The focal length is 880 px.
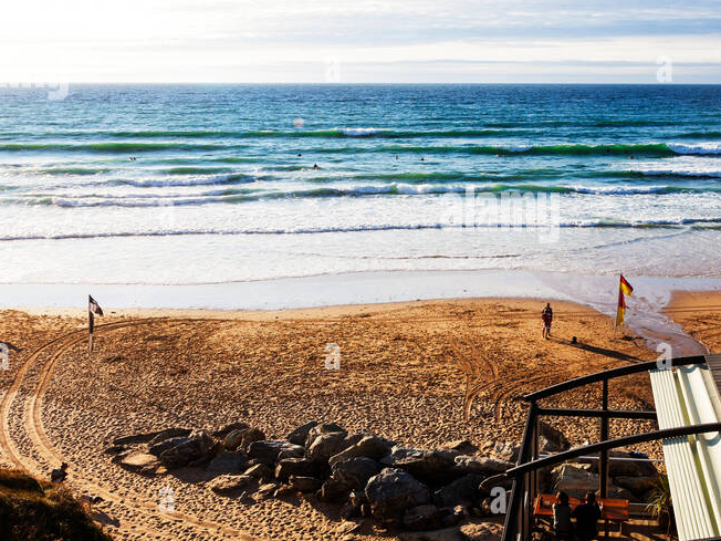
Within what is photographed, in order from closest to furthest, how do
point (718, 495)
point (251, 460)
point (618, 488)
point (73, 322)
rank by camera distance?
point (718, 495)
point (618, 488)
point (251, 460)
point (73, 322)

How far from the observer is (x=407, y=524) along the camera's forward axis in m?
14.0

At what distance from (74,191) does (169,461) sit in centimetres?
3967

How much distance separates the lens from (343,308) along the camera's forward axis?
28121mm

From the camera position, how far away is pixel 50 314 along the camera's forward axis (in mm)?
28536

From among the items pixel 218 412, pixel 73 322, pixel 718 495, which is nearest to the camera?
pixel 718 495

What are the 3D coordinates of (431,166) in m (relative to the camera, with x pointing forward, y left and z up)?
(61.28, -5.01, 7.22)

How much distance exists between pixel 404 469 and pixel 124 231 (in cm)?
2998

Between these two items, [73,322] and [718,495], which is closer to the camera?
[718,495]

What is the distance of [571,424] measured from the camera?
17655 mm

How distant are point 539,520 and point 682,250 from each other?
2468 cm

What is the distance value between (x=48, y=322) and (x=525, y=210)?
25.5 metres

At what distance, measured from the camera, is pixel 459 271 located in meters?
32.8

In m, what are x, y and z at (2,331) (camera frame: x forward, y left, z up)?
(26.86, 9.93, -1.71)

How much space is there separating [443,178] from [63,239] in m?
23.8

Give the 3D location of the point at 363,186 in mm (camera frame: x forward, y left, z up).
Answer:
(53127, -263, 4998)

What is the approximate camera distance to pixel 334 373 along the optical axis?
2193cm

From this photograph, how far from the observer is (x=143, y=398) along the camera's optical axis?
2117 cm

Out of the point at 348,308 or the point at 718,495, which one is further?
the point at 348,308

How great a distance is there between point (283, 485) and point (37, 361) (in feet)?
36.3

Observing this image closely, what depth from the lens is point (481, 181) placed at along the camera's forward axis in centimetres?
5449

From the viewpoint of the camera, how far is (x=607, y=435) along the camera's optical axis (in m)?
14.4
